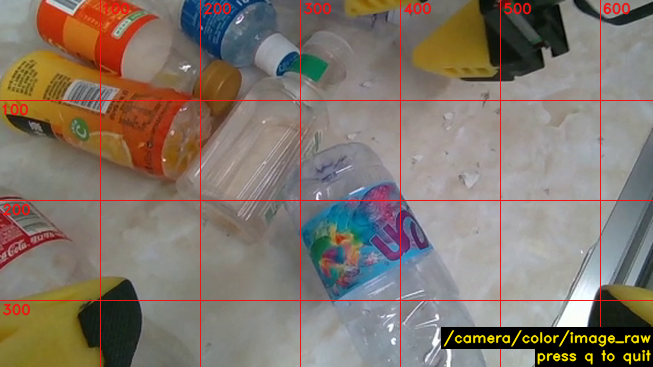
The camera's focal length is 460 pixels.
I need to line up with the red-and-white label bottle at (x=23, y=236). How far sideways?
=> Left 0.194 m.
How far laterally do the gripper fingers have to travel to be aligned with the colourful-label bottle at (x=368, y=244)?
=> Right 0.003 m.
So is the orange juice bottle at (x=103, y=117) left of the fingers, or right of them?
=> Left.
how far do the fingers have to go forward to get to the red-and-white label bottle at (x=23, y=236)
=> 0.135 m.
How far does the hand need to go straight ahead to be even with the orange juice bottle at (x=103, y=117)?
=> 0.197 m.
